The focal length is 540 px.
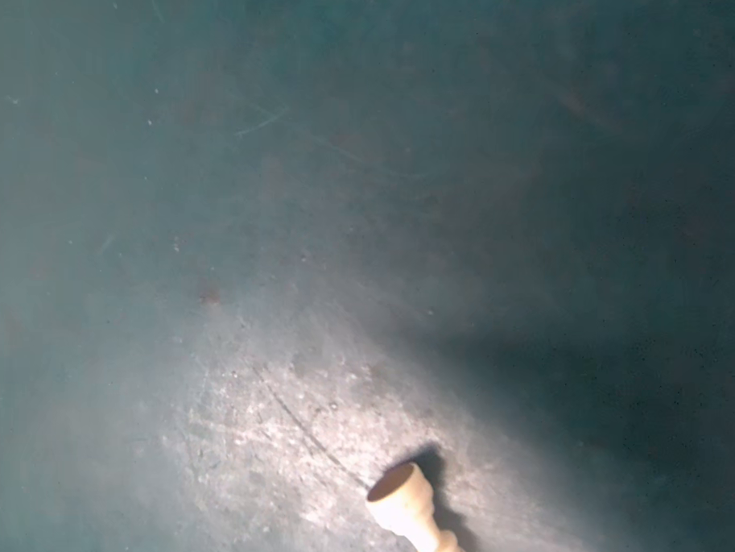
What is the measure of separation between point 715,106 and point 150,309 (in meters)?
0.149

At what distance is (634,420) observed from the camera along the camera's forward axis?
0.444 ft

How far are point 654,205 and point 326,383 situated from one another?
0.272ft

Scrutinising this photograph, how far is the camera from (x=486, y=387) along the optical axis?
14.3 cm

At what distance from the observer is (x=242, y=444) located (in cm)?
16.6

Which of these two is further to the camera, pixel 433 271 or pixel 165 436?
pixel 165 436

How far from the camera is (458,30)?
0.138m

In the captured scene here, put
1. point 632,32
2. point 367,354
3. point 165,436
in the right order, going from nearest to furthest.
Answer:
point 632,32 → point 367,354 → point 165,436

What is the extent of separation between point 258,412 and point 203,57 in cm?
10.2

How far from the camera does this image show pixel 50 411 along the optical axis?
0.192 metres

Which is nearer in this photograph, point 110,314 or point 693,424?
point 693,424

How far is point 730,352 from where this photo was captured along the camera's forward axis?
130 millimetres

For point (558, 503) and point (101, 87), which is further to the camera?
point (101, 87)

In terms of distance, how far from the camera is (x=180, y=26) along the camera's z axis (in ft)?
0.524

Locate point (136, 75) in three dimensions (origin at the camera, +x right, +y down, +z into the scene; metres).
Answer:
(-0.075, -0.062, 0.166)

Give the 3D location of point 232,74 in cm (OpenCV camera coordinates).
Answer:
(-4.0, -5.5, 15.6)

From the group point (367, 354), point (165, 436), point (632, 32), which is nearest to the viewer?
point (632, 32)

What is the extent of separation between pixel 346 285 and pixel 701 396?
0.251 feet

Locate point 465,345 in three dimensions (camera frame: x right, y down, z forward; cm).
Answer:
(2.2, 1.6, 14.4)

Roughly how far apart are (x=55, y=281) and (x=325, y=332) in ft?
0.362

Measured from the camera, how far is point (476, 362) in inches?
5.65

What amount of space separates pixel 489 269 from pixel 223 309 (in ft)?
0.248

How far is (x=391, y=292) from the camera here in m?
0.148
